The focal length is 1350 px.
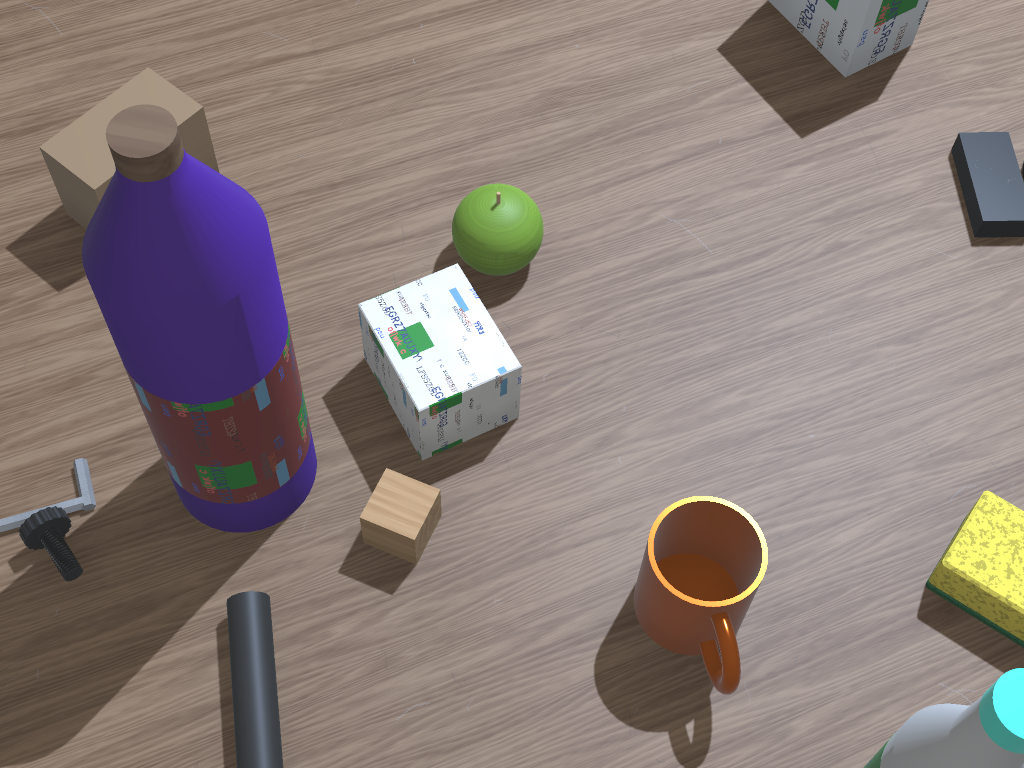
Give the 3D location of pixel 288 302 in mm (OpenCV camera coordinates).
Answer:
(-150, -55, 907)

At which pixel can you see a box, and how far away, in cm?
[440,360], 81.2 cm

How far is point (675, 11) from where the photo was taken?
3.469 feet

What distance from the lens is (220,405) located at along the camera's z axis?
27.22 inches

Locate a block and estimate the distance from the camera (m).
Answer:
[990, 183], 0.951 m

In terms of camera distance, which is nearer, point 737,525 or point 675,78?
point 737,525

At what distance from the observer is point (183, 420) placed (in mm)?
702

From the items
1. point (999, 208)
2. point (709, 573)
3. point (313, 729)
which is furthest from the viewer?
point (999, 208)

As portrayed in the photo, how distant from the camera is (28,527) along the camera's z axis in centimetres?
79.0

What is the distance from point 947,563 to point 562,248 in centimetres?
33.1

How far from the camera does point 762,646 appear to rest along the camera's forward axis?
2.594 ft

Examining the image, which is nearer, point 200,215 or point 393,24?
point 200,215

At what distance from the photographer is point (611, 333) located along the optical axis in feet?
2.955

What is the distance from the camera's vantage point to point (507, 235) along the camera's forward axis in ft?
2.882

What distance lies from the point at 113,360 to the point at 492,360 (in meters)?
0.256

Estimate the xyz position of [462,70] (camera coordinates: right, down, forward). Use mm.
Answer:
(-37, -236, 1019)

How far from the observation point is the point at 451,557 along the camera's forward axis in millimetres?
815

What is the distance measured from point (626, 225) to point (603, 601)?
282mm

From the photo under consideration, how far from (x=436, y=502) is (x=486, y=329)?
11.0cm
